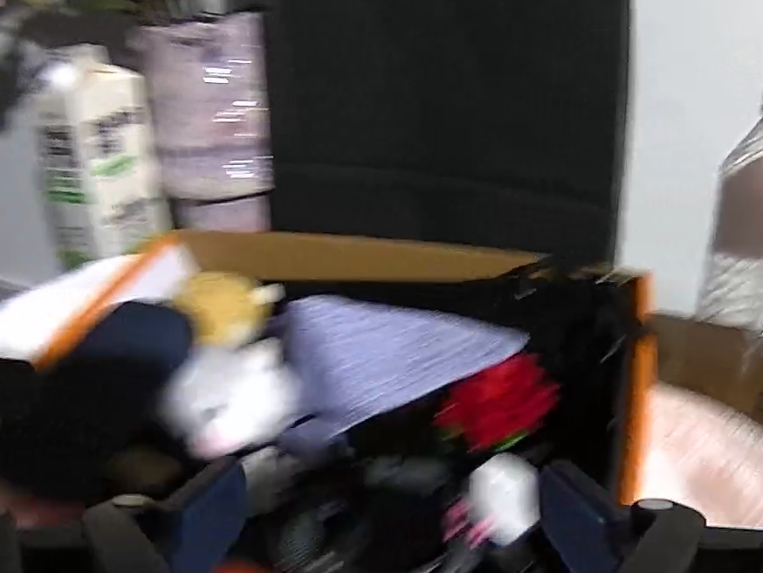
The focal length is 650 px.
### Check whether the width of the red flower seen at [503, 400] is under 70 mm. True or false?
True

### How far from the camera would you say the red flower seen at [503, 400] is (millimetres)?
323 mm

### I need the length of the red flower seen at [503, 400]. Use millimetres.
61 mm

